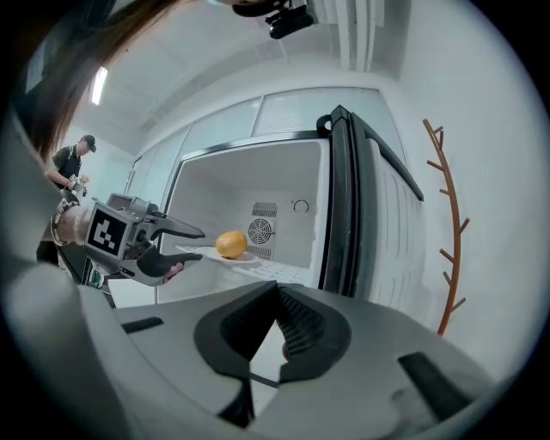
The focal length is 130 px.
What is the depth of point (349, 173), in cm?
12.3
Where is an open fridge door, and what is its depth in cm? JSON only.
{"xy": [344, 198], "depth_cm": 12.3}
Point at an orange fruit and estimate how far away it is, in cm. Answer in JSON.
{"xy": [230, 245], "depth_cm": 26.3}
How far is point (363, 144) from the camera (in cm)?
12.5
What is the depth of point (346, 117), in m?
0.13
